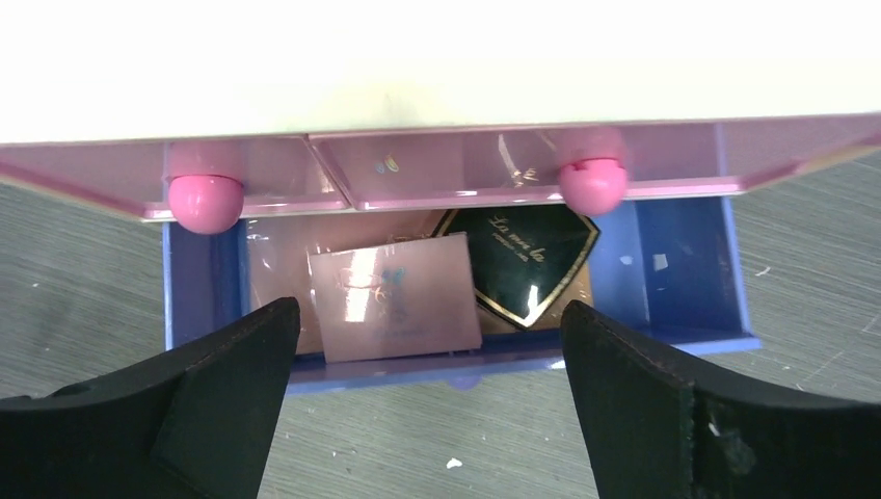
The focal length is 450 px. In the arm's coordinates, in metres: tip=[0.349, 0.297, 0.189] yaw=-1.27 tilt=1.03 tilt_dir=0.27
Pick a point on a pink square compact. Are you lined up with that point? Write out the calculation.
Pink square compact: at (395, 296)
Spot straight below the gripper: (422, 313)
Error right in the image ≈ -0.012 m
Error up in the image ≈ 0.007 m
Image right, in the arm's axes = (cos(yaw), sin(yaw)) = (cos(-1.27), sin(-1.27)) = (0.296, -0.955)
Image up, in the arm's axes = (-sin(yaw), cos(yaw)) = (0.955, 0.296)
Move = error right × image right + error up × image up = -0.012 × (0.296, -0.955) + 0.007 × (0.955, 0.296) = (0.003, 0.014) m
Goal = tip + move = (0.349, 0.297) + (0.003, 0.014) = (0.352, 0.311) m
Length of the move = √(0.003² + 0.014²) = 0.014 m
Lined up (within 0.02 m)? 0.014 < 0.02, so yes
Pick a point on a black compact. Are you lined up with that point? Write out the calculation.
Black compact: at (530, 260)
Spot straight below the gripper: (422, 313)
Error right in the image ≈ 0.051 m
Error up in the image ≈ 0.025 m
Image right, in the arm's axes = (cos(yaw), sin(yaw)) = (cos(-1.27), sin(-1.27)) = (0.296, -0.955)
Image up, in the arm's axes = (-sin(yaw), cos(yaw)) = (0.955, 0.296)
Move = error right × image right + error up × image up = 0.051 × (0.296, -0.955) + 0.025 × (0.955, 0.296) = (0.039, -0.041) m
Goal = tip + move = (0.349, 0.297) + (0.039, -0.041) = (0.388, 0.256) m
Length of the move = √(0.039² + (-0.041)²) = 0.057 m
Lined up (within 0.02 m)? 0.057 ≥ 0.02, so no
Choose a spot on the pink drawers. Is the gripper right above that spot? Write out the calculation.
Pink drawers: at (437, 167)
Spot straight below the gripper: (422, 313)
Error right in the image ≈ 0.002 m
Error up in the image ≈ 0.037 m
Image right, in the arm's axes = (cos(yaw), sin(yaw)) = (cos(-1.27), sin(-1.27)) = (0.296, -0.955)
Image up, in the arm's axes = (-sin(yaw), cos(yaw)) = (0.955, 0.296)
Move = error right × image right + error up × image up = 0.002 × (0.296, -0.955) + 0.037 × (0.955, 0.296) = (0.036, 0.009) m
Goal = tip + move = (0.349, 0.297) + (0.036, 0.009) = (0.385, 0.306) m
Length of the move = √(0.036² + 0.009²) = 0.037 m
Lined up (within 0.02 m)? 0.037 ≥ 0.02, so no
